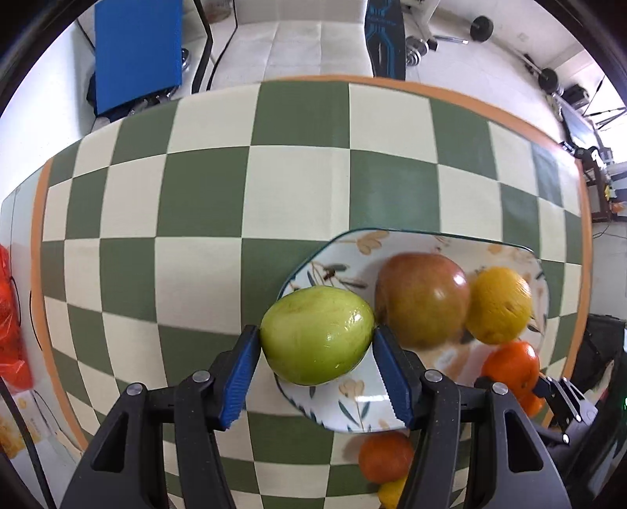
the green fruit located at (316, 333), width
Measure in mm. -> Maybe 56 mm.
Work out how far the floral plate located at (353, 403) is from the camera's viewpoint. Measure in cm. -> Depth: 17.0 cm.
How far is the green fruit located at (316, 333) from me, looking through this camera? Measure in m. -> That's 0.100 m.
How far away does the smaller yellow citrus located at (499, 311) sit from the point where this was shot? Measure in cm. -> The depth is 12.5 cm.
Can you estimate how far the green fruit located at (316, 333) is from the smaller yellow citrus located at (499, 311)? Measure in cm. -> 12.6 cm or so.
